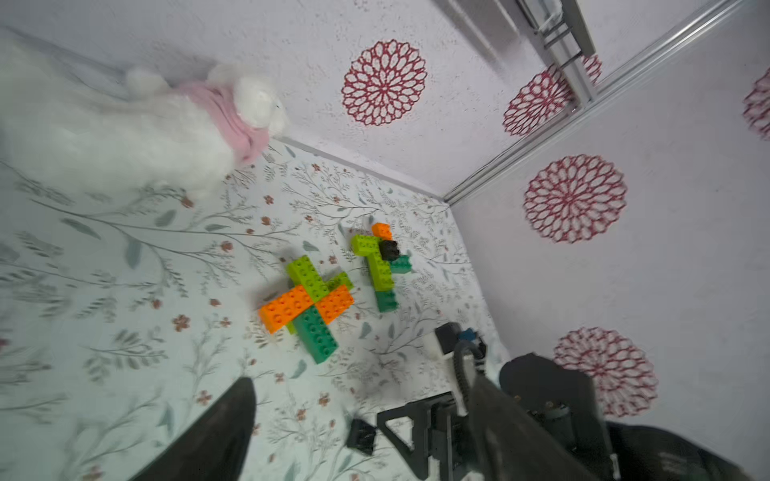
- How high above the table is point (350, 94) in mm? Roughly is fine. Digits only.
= 116
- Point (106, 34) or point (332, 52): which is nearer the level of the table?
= point (106, 34)
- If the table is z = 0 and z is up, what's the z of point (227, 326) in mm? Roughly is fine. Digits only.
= 0
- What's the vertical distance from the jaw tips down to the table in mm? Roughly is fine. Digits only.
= 275
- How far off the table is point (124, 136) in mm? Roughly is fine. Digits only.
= 115
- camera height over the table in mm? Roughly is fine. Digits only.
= 359
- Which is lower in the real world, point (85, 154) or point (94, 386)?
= point (94, 386)
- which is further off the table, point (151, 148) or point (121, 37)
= point (151, 148)
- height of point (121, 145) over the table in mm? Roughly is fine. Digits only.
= 113
